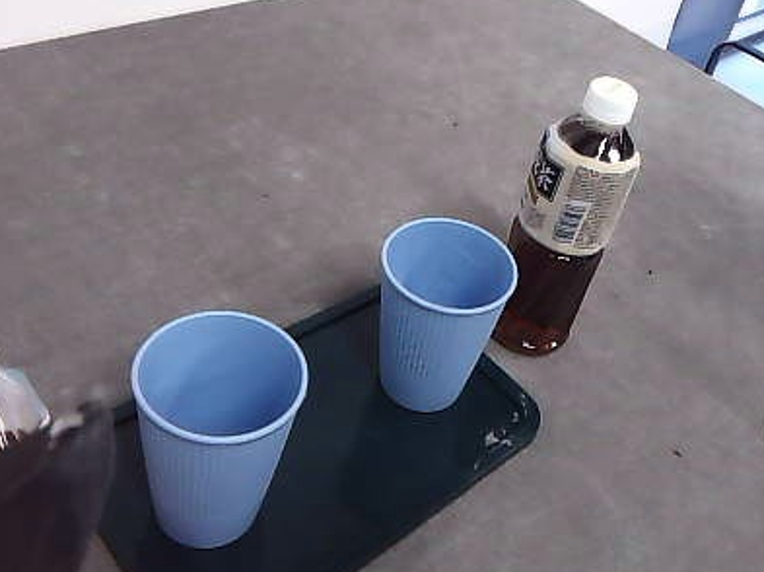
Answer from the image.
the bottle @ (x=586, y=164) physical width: 6.3 cm
